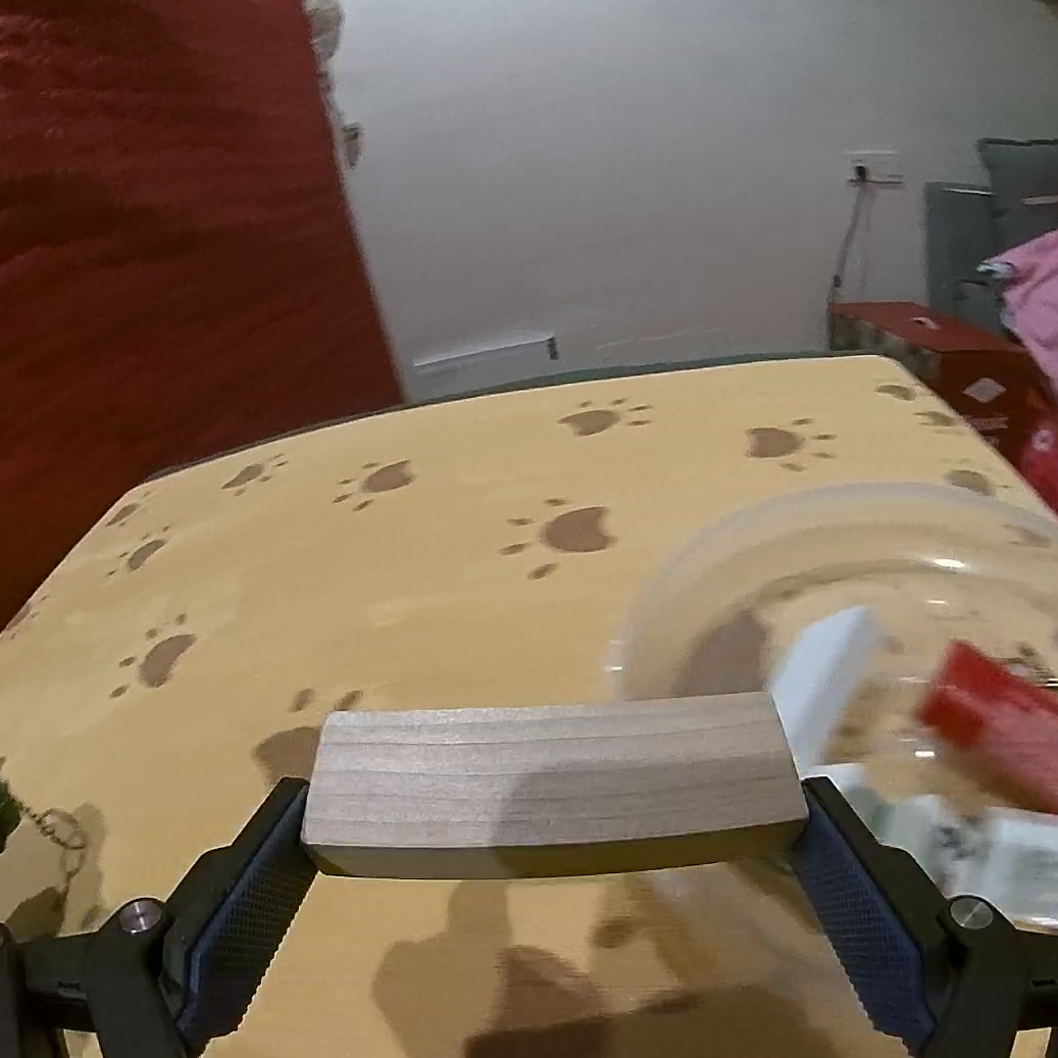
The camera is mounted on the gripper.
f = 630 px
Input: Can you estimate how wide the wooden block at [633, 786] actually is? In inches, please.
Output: Somewhere near 1.2 inches.
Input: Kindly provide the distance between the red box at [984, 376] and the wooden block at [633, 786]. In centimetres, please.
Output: roughly 136.9 centimetres
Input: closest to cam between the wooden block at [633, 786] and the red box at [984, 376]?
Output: The wooden block, by the look of it.
